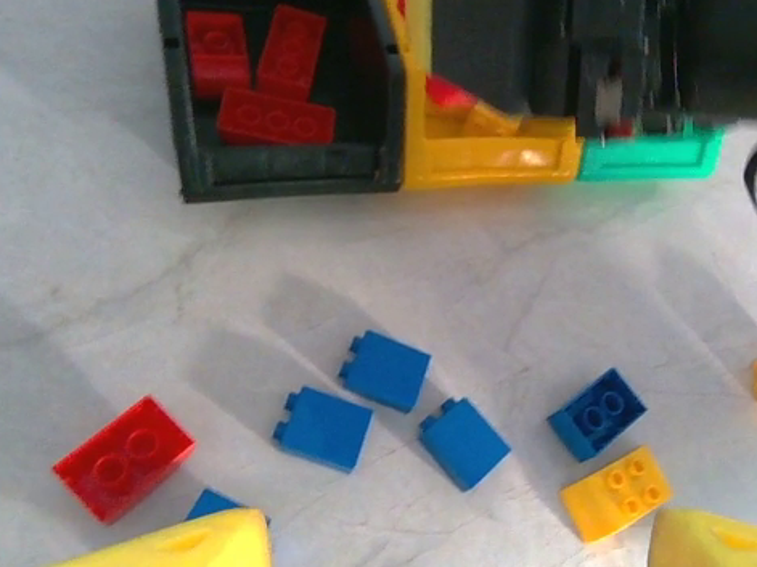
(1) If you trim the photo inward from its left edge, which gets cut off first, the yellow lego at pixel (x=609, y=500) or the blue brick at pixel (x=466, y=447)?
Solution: the blue brick
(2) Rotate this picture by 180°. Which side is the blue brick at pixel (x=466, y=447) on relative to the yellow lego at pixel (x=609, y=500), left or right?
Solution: right
